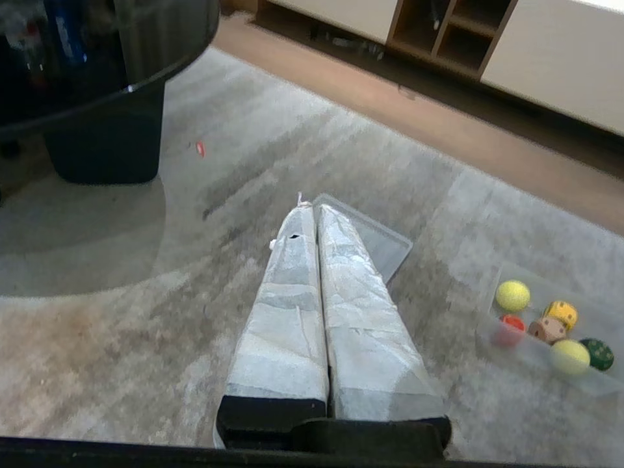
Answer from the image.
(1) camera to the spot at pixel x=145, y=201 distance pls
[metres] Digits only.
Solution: 1.024
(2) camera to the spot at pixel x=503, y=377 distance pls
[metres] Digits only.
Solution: 0.865
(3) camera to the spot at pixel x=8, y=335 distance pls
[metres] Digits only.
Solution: 0.729
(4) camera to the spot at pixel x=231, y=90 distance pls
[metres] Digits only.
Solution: 1.463
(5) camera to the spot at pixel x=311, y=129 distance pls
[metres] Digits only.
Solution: 1.372
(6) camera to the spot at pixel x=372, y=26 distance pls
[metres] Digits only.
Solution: 1.680
